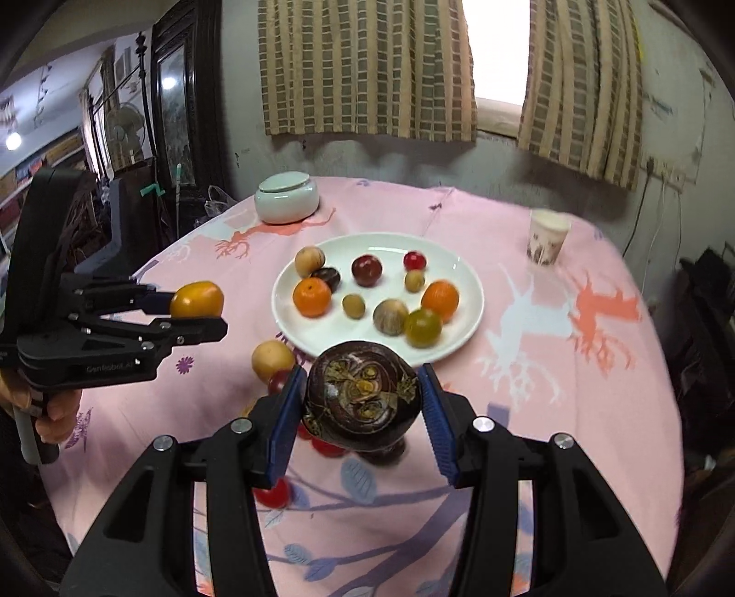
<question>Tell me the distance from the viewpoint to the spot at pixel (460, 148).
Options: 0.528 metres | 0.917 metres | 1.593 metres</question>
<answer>0.917 metres</answer>
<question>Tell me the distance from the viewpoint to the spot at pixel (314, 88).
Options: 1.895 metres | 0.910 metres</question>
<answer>0.910 metres</answer>
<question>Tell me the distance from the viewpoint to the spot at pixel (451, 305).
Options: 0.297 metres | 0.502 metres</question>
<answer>0.297 metres</answer>
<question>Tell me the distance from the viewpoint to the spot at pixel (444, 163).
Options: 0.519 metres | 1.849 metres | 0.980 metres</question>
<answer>0.980 metres</answer>
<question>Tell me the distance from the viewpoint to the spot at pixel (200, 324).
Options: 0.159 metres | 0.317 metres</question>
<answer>0.159 metres</answer>
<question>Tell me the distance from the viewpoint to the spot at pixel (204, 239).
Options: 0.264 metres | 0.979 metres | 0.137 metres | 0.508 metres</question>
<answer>0.508 metres</answer>
